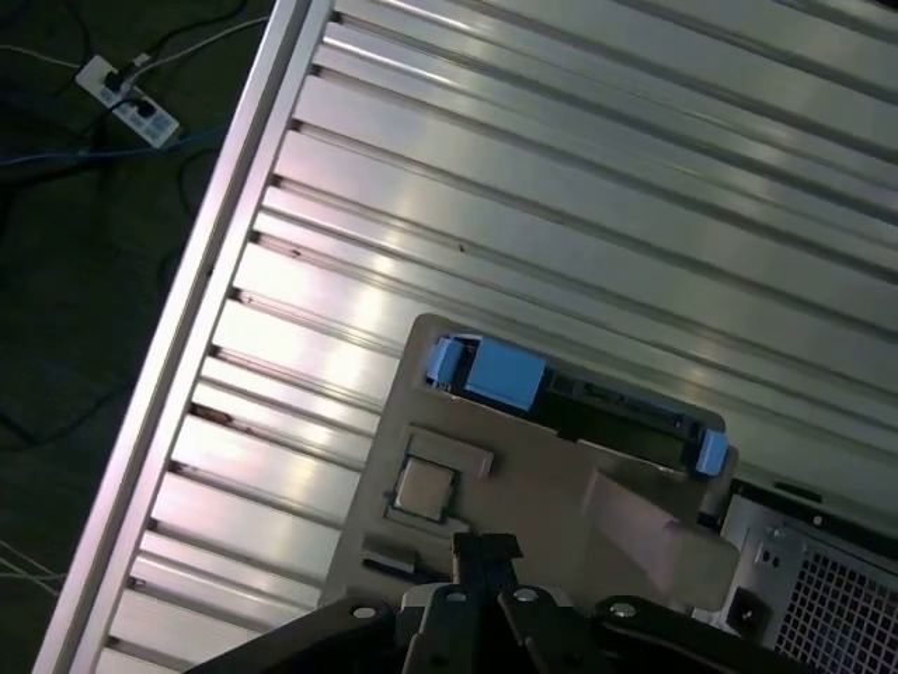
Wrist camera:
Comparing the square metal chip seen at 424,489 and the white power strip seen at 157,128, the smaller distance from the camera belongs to the square metal chip.
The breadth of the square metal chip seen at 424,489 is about 3.3 cm.
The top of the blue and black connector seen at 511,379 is 16.6 cm above the work surface.
